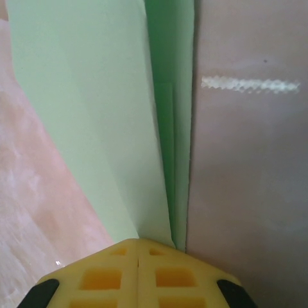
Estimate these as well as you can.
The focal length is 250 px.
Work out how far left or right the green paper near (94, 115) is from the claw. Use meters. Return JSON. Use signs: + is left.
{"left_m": 0.017}
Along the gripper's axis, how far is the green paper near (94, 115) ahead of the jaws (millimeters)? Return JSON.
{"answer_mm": 20}
